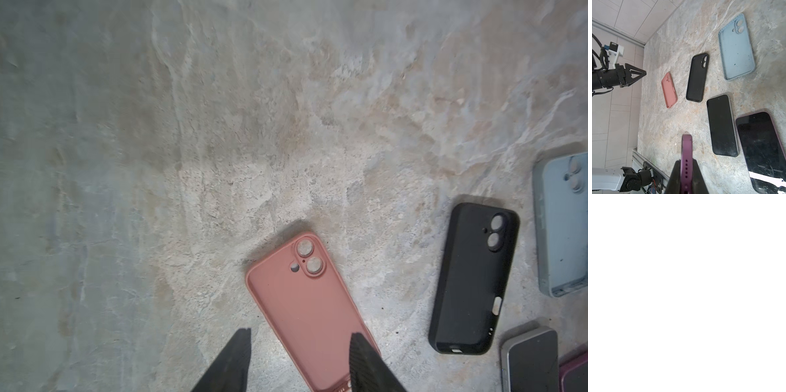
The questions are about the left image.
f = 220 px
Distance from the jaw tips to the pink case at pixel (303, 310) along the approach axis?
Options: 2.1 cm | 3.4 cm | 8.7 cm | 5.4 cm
8.7 cm
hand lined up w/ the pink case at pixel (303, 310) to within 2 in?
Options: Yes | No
No
